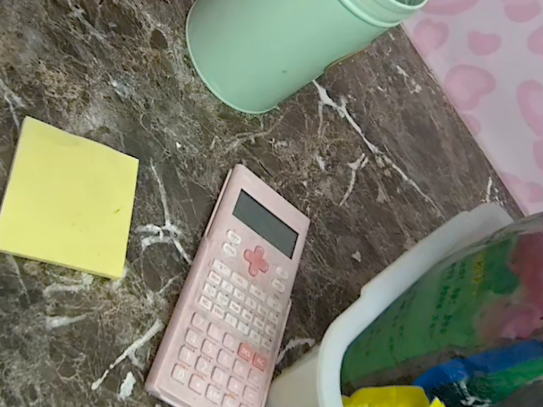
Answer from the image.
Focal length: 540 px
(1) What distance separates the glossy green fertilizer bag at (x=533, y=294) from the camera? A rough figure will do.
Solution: 26 centimetres
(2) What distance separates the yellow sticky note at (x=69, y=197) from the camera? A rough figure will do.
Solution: 32 centimetres
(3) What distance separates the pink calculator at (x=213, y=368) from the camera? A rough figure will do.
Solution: 33 centimetres
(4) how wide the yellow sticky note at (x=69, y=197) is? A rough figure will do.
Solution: 7 centimetres
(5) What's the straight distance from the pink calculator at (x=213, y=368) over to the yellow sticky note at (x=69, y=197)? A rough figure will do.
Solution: 13 centimetres
